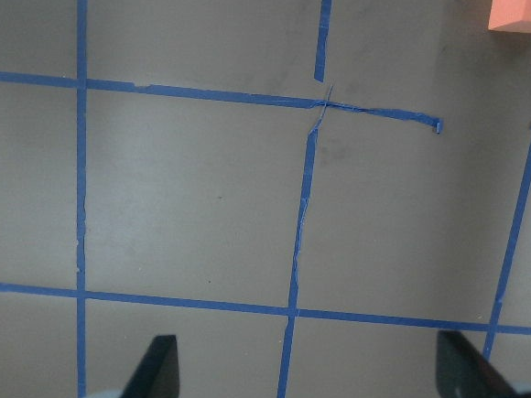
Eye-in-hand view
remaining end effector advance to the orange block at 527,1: 0.24 m.
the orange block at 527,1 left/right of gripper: Right.
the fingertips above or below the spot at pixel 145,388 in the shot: Above.
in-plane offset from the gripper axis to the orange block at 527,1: 0.21 m right / 0.20 m up.
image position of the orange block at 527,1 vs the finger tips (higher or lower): Higher.
